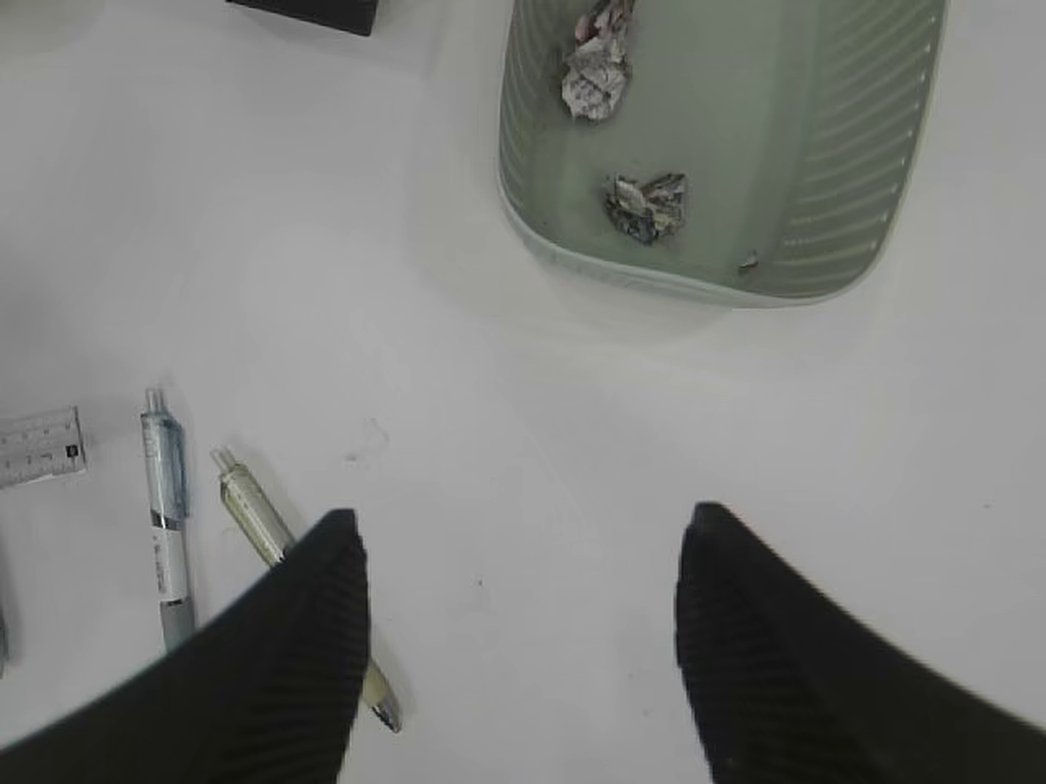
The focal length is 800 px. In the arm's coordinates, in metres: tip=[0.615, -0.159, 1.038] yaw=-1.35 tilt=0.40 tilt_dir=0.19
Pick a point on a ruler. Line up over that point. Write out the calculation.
Ruler: pixel (41, 448)
Spot straight below the gripper: (500, 401)
Error right in the picture ≈ -0.208 m
Error up in the picture ≈ -0.019 m
Picture right, in the arm's axes = (cos(yaw), sin(yaw)) = (cos(-1.35), sin(-1.35)) = (0.219, -0.976)
Picture up, in the arm's axes = (-sin(yaw), cos(yaw)) = (0.976, 0.219)
Move = error right × picture right + error up × picture up = -0.208 × (0.219, -0.976) + (-0.019) × (0.976, 0.219) = (-0.064, 0.199) m
Goal = tip + move = (0.615, -0.159) + (-0.064, 0.199) = (0.551, 0.040) m
Length of the move = √((-0.064)² + 0.199²) = 0.209 m
Lined up to begin with (within 0.02 m)? 0.209 ≥ 0.02, so no
